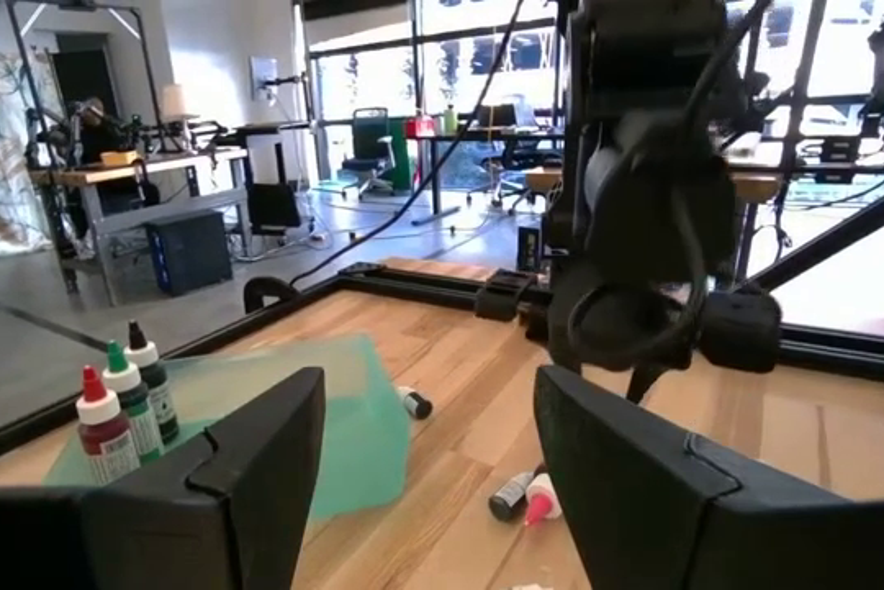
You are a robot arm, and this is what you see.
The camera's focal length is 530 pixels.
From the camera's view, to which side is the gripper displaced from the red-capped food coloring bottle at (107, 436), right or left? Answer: Right.
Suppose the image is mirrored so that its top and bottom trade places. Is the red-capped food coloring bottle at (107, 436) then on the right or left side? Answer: Left.
